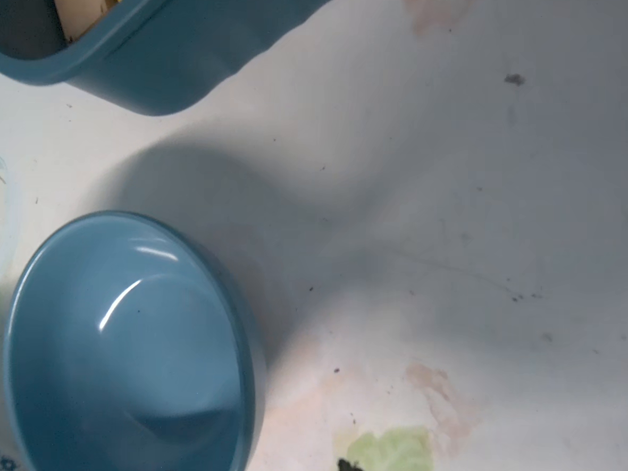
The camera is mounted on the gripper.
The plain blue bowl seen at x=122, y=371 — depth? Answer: 158 mm.
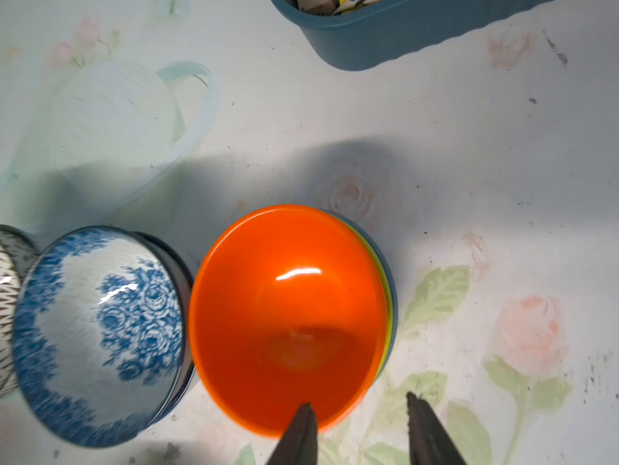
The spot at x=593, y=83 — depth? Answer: 175 mm.
